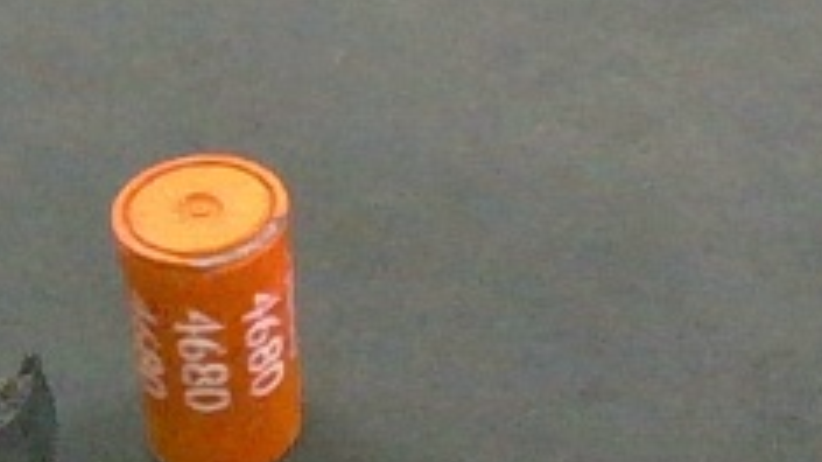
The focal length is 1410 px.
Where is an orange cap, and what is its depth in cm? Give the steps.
Position in the image: (204, 320)
Endpoints: (133, 329), (296, 309)
Apparent size = √((296 - 133)² + (329 - 309)²) = 164 px
Physical size ≈ 4.3 cm
Depth = focal length × physical size / apparent size = 1410 × 4.3 / 164 = 37.0 cm
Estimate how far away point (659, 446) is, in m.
0.409
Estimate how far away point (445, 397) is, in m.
0.424
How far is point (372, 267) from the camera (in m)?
0.477
